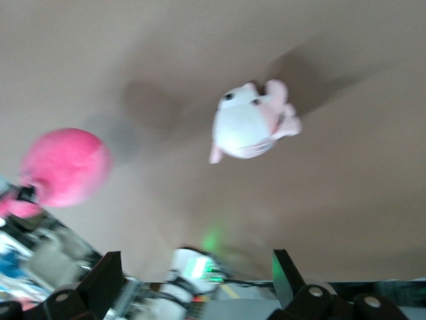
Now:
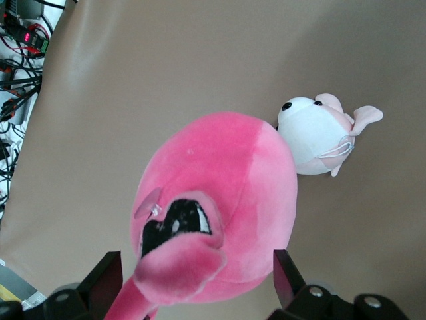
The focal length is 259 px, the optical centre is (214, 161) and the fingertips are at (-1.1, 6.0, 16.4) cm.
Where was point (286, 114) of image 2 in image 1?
[225, 104]
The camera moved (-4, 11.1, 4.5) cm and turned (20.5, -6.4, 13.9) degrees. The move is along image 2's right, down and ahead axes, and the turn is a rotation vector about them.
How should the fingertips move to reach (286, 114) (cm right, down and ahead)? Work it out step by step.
In image 1: (225, 104)
Lens distortion: small
Without the rotation = (225, 104) rotated by (-20.5, 6.4, -13.9) degrees = (251, 192)
Parallax in y = 192 − 114 = 78 px
Pixels from centre = 192 − 161 = 31 px
Depth = (focal length × move down − pixels from centre × move ahead) / parallax = (259 × 11.1 − 31 × 4.5) / 78 = (2874.9 − 139.5) / 78 = 2735.4 / 78 = 35.1 cm
Right of the camera = (x − centre x) × depth / focal length = (286 − 214) × 35.1 / 259 = 9.8 cm
Down from the camera = (y − centre y) × depth / focal length = (114 − 161) × 35.1 / 259 = -6.4 cm
Offset = (right, down, depth) − fingertips = (9.8, -6.4, 35.1) − (-1.1, 6.0, 16.4) = (10.9, -12.4, 18.7) cm
Would the fingertips close on that exact spot? no
